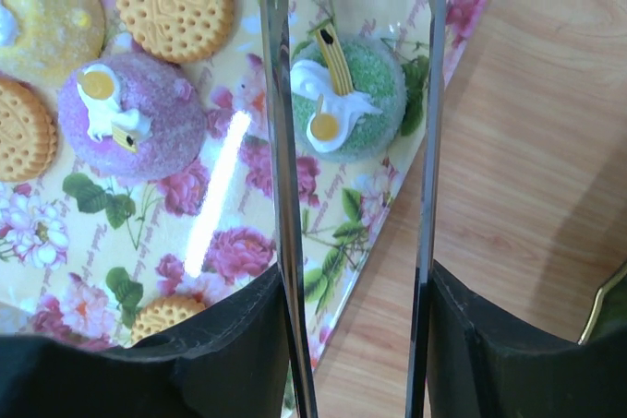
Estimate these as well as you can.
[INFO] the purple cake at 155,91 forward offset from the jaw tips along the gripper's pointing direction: 5.9 centimeters
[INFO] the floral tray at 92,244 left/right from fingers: left: 13.1 centimeters
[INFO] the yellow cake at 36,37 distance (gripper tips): 14.9 centimeters
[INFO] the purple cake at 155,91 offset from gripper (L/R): left: 7.6 centimeters
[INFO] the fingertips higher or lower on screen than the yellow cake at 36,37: lower
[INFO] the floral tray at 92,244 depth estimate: 20.3 centimeters
